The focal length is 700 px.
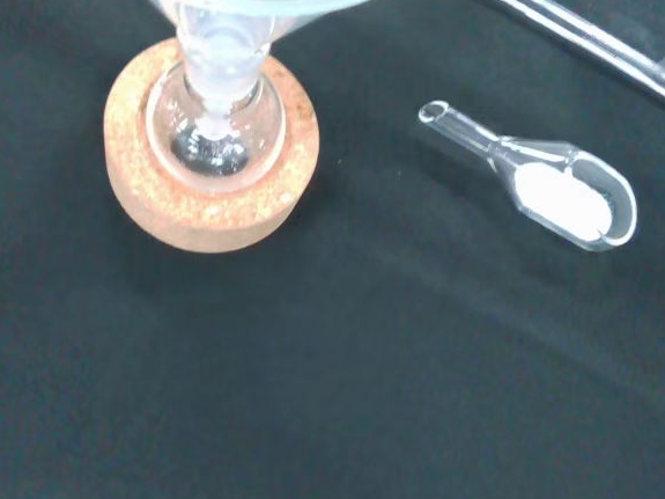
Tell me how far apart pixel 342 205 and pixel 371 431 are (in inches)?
3.66

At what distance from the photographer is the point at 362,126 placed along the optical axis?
31.3cm

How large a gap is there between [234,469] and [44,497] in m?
0.06

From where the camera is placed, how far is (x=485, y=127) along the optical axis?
330 millimetres

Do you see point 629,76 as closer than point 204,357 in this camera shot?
No

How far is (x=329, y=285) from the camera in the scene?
0.29 meters

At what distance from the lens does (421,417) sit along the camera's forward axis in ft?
0.92

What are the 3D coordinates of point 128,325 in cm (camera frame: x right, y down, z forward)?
(-7.5, 2.8, 26.0)

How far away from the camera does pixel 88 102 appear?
28.0cm

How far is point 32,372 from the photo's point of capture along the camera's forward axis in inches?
9.72

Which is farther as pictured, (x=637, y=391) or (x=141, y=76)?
(x=637, y=391)

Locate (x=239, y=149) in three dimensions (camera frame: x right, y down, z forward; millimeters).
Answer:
(-33, -36, 255)

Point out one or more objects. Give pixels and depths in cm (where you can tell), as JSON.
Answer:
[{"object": "small round-bottom flask", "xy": [218, 140], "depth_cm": 24.9}, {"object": "clear scoop", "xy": [558, 192]}]

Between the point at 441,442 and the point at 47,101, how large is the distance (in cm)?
20.4

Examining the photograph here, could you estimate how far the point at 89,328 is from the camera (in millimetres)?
256

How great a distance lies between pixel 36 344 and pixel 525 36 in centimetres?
26.5

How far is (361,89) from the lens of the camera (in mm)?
318

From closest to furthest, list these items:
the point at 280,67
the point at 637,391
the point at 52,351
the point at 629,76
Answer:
1. the point at 52,351
2. the point at 280,67
3. the point at 637,391
4. the point at 629,76
